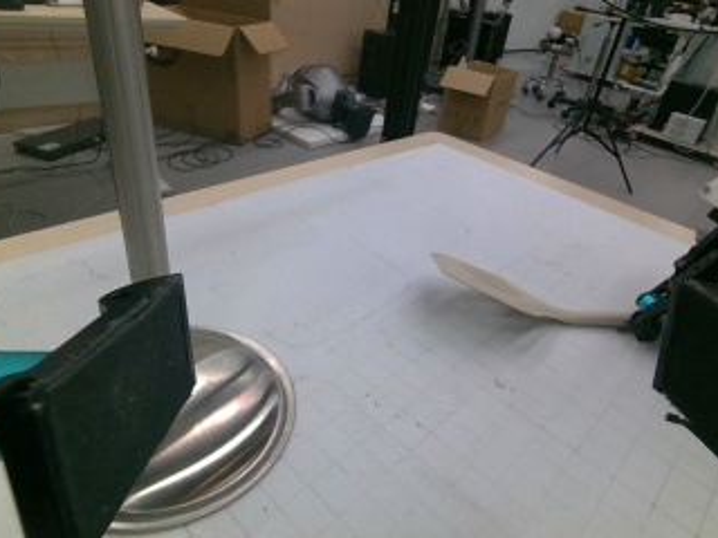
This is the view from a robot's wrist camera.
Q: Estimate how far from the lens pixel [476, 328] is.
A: 39.3cm
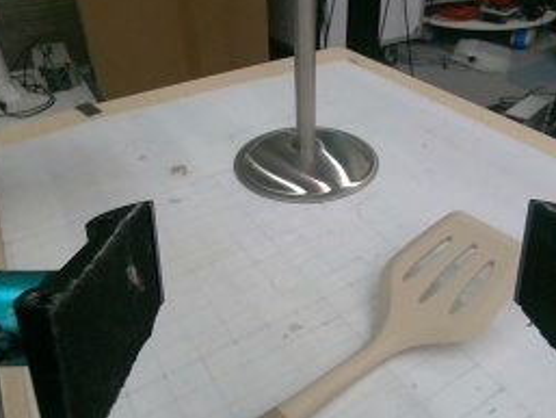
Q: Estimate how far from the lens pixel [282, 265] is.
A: 36.7cm
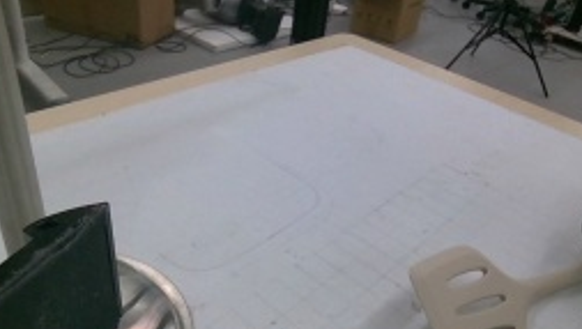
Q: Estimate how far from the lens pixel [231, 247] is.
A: 34.9cm
